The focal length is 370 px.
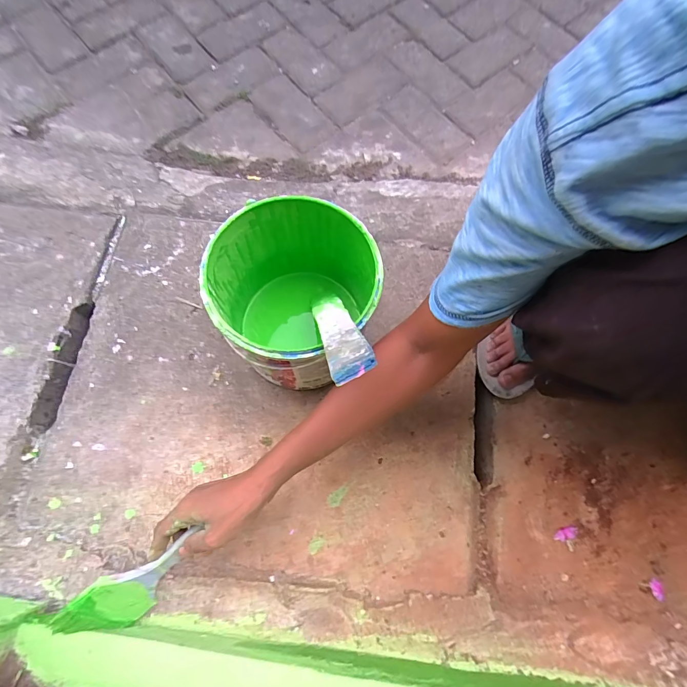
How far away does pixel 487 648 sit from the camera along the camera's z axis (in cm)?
44.1

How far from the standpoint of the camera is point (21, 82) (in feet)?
2.894

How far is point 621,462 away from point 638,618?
18.7 centimetres

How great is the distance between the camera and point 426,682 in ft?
1.272

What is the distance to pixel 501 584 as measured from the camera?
475 mm

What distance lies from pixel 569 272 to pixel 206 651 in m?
0.491

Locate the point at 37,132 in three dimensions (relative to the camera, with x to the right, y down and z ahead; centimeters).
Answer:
(-68.2, -47.0, 83.0)

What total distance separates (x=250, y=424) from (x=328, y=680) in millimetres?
291

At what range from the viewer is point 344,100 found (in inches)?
33.76

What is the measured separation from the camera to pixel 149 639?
39.6 centimetres

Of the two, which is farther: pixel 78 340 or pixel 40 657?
pixel 78 340

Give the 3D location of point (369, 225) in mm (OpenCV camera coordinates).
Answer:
(47, -215, 677)

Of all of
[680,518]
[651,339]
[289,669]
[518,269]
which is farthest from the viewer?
[680,518]

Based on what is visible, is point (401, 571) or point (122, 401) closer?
point (401, 571)

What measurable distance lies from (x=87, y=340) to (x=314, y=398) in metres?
0.346

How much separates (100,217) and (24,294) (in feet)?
0.549

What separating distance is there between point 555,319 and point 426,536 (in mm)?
356

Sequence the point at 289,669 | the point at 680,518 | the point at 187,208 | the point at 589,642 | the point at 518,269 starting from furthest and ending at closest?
1. the point at 187,208
2. the point at 680,518
3. the point at 589,642
4. the point at 289,669
5. the point at 518,269

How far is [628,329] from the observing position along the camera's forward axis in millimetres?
206

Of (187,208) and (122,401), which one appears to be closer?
(122,401)

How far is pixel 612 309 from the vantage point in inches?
8.35

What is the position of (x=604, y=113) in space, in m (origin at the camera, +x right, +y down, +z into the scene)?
(0.119, -0.105, 0.170)

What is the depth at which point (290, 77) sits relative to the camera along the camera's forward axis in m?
0.894
